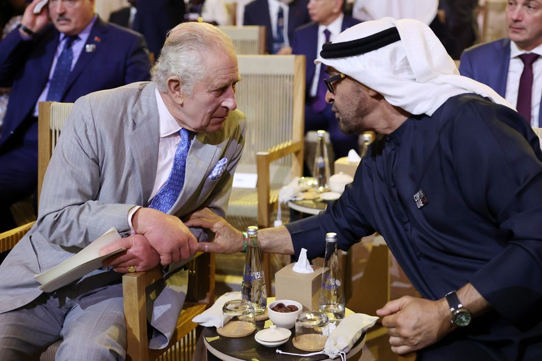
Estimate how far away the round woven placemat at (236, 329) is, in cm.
182.7
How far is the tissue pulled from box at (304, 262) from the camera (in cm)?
198.4
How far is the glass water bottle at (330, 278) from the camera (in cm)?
189.6
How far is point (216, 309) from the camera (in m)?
1.884
